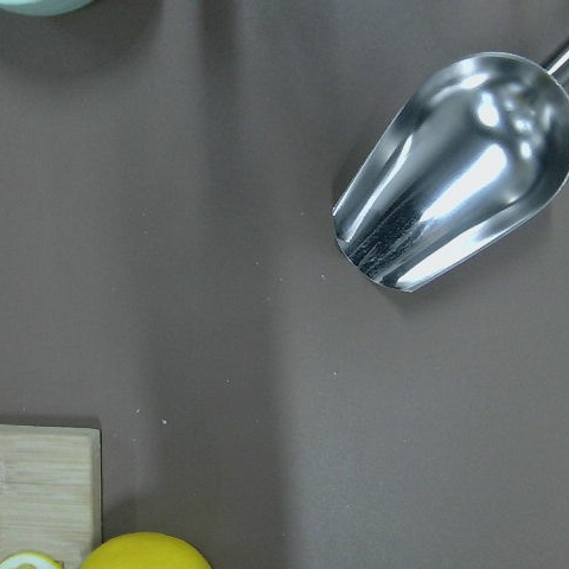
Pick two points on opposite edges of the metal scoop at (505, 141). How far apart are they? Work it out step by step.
True span ≈ 9.4 cm
Edges: (453, 63), (547, 204)
Span in the image = √((547 - 453)² + (204 - 63)²) = 169 px
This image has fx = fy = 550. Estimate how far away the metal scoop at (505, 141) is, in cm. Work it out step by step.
Distance = focal length × true span / span in the image = 550 × 9.4 / 169 = 30.6 cm
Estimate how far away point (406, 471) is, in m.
0.353
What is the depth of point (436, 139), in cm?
32.0
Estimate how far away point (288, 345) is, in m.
0.358
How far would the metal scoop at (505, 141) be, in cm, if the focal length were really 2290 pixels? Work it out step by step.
Distance = focal length × true span / span in the image = 2290 × 9.4 / 169 = 127.4 cm
